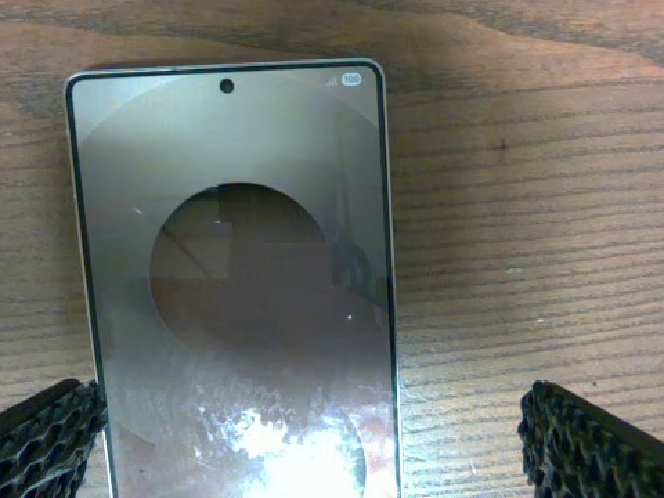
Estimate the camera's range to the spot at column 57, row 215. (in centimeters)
It's 11.4 cm away.
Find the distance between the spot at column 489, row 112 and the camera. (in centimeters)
Looks like 12.9 cm.
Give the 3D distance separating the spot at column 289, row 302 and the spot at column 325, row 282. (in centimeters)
My estimate is 1.1 cm.
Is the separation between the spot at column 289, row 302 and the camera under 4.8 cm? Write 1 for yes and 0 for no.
0
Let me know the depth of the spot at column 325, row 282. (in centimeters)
Roughly 11.7 cm from the viewpoint.
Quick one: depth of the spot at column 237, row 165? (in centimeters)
Its depth is about 11.0 cm.
